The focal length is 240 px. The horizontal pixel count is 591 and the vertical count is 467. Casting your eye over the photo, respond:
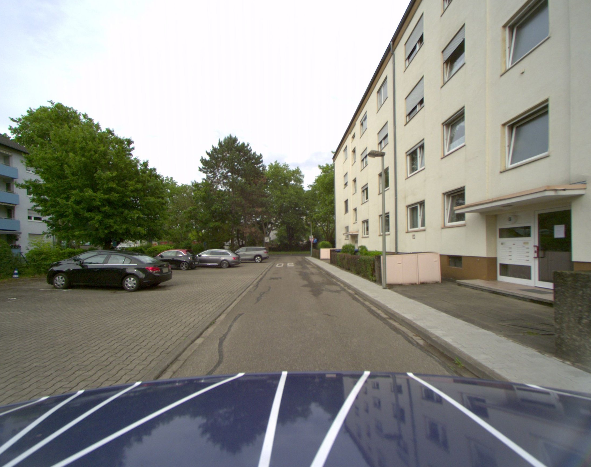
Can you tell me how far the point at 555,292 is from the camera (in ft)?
10.1

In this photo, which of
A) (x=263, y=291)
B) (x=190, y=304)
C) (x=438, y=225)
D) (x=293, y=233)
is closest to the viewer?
(x=190, y=304)

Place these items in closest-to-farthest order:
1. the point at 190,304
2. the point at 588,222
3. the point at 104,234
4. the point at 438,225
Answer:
1. the point at 588,222
2. the point at 190,304
3. the point at 438,225
4. the point at 104,234

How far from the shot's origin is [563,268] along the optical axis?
25.3 feet

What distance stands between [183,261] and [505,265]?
16.7m

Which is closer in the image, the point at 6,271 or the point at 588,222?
the point at 588,222

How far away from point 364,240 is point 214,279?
12.5 meters

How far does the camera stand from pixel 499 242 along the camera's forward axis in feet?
25.4

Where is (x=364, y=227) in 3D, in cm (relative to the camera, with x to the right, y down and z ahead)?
(560, -44, 2058)

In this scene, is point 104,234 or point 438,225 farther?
point 104,234

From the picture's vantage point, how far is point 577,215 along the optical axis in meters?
5.45

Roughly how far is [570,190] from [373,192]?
1260 cm

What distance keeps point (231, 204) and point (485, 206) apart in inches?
972

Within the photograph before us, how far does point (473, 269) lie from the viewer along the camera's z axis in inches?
328

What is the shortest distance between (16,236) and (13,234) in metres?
0.70

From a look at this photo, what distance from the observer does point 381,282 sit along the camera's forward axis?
28.4 feet

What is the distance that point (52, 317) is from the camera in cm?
586

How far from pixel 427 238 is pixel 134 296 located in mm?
12206

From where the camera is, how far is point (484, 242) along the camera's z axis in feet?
25.9

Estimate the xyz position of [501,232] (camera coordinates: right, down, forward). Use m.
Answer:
(6.18, -0.01, 7.65)

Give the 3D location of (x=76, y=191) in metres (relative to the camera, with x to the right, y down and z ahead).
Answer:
(-14.50, -2.71, 15.65)

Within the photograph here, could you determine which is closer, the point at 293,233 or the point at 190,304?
the point at 190,304

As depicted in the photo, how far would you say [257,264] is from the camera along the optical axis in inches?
909
